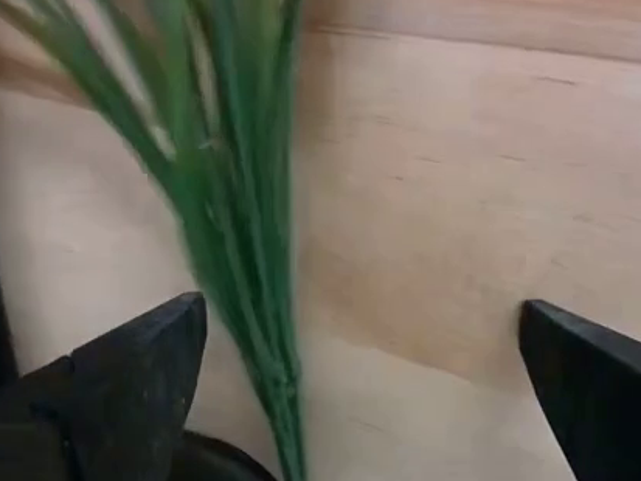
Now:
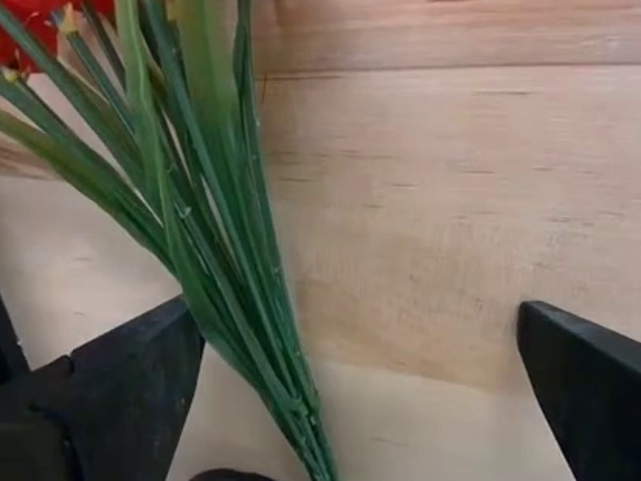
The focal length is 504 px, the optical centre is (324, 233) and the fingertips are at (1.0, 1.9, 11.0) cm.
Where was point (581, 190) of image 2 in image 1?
[608, 190]
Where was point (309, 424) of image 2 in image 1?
[286, 394]
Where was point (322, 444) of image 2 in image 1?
[295, 416]
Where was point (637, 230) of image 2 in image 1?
out of view
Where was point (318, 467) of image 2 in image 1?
[288, 440]
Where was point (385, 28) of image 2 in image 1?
out of view
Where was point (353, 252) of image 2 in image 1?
[366, 222]
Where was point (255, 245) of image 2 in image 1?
[268, 198]
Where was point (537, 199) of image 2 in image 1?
[563, 194]
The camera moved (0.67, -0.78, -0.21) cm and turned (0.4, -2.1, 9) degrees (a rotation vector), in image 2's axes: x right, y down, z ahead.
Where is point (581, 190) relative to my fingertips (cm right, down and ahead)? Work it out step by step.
Same point in image 1: (608, 190)
Lens distortion: small
Corrected for the turn = (608, 190) rotated by (-0.4, 2.1, -9) degrees = (622, 146)
Shift in y = 146 − 190 = -44 px
Pixels from centre = 146 − 233 = -87 px
Depth = (focal length × move down − pixels from centre × move ahead) / shift = (504 × (-0.78) − (-87) × (-0.21)) / (-44) = (-393.12 − 18.27) / (-44) = -411.39 / (-44) = 9.3 cm
Right of the camera = (x − centre x) × depth / focal length = (581 − 324) × 9.3 / 504 = 4.7 cm
Down from the camera = (y − centre y) × depth / focal length = (190 − 233) × 9.3 / 504 = -0.8 cm
Offset = (right, down, depth) − fingertips = (4.7, -0.8, 9.3) − (1.0, 1.9, 11.0) = (3.7, -2.7, -1.7) cm
Between the fingers? no
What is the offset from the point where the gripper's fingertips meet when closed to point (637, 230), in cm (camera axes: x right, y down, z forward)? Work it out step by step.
Same point in image 1: out of view, so can't triangulate
Depth by eye ≈ 9.4 cm
Right of the camera = (x − centre x) × depth / focal length = (637 − 324) × 9.4 / 504 = 5.8 cm
Down from the camera = (y − centre y) × depth / focal length = (230 − 233) × 9.4 / 504 = -0.1 cm
Offset = (right, down, depth) − fingertips = (5.8, -0.1, 9.4) − (1.0, 1.9, 11.0) = (4.8, -2.0, -1.6) cm
Between the fingers? no
